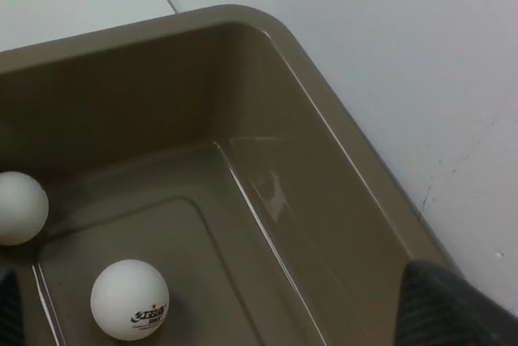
Is the width of the white ball at pixel (129, 296) above 4.9 centimeters? Reply YES or NO.
Answer:
NO
